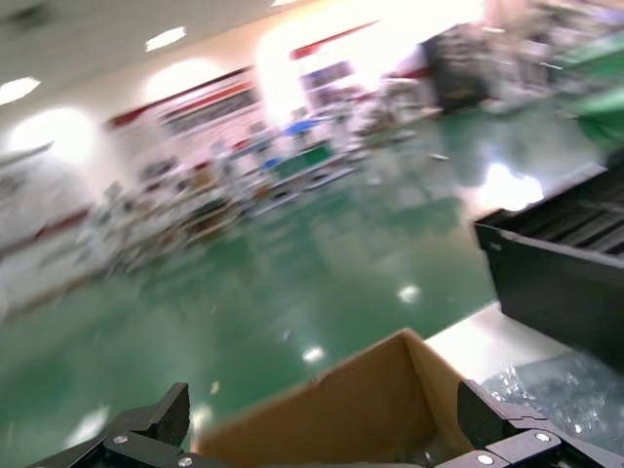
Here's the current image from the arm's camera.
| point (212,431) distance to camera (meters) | 0.368 |
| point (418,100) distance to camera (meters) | 4.757 |
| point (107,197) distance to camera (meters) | 5.537 |
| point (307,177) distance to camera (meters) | 6.230 |
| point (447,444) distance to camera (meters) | 0.412 |
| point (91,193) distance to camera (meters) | 5.450 |
